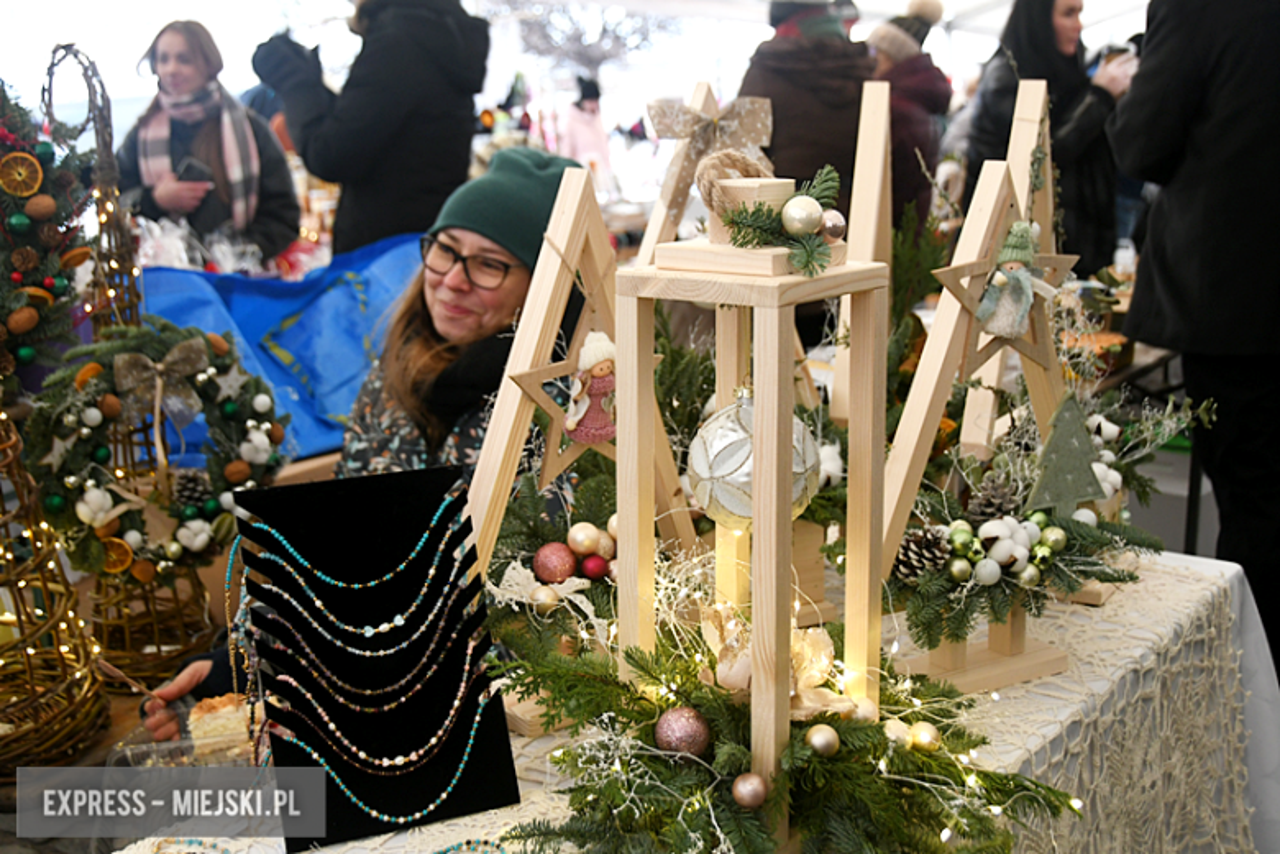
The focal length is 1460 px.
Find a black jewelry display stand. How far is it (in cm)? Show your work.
Location: (430, 646)
Edges: (335, 482), (420, 823)
Size in pixels = sqrt((420 - 335)**2 + (823 - 482)**2) = 351 px
Real size ~ 28.0 cm
Distance = focal length * real size / size in pixels = 1460 * 28.0 / 351 = 116.5 cm
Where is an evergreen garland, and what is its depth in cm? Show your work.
Location: (804, 784)
Edges: (514, 690), (1065, 803)
Size in pixels = sqrt((1065 - 514)**2 + (803 - 690)**2) = 562 px
Real size ~ 41.1 cm
Distance = focal length * real size / size in pixels = 1460 * 41.1 / 562 = 106.8 cm
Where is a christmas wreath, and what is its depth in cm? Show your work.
Location: (133, 406)
Edges: (71, 564), (222, 337)
Size in pixels = sqrt((222 - 71)**2 + (564 - 337)**2) = 273 px
Real size ~ 33.5 cm
Distance = focal length * real size / size in pixels = 1460 * 33.5 / 273 = 179.2 cm
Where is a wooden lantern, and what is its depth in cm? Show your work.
Location: (773, 409)
Edges: (744, 252), (783, 838)
Size in pixels = sqrt((783 - 744)**2 + (838 - 252)**2) = 587 px
Real size ~ 44.2 cm
Distance = focal length * real size / size in pixels = 1460 * 44.2 / 587 = 109.9 cm
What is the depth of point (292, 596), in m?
1.136
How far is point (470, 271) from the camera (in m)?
1.912
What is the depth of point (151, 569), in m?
1.833
